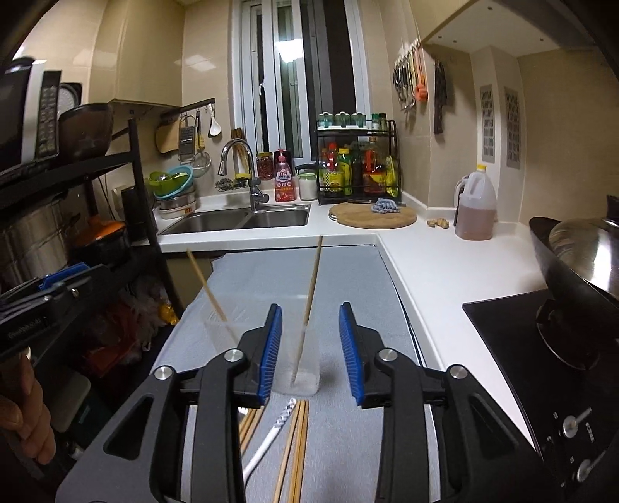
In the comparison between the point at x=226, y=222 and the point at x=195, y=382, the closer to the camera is the point at x=195, y=382.
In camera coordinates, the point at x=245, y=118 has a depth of 122 centimetres.
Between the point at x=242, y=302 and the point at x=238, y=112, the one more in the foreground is the point at x=242, y=302.
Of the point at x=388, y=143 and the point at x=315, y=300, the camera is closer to the point at x=315, y=300.
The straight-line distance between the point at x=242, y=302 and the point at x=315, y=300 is 26 centimetres.
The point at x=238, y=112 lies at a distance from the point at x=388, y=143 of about 87 centimetres.
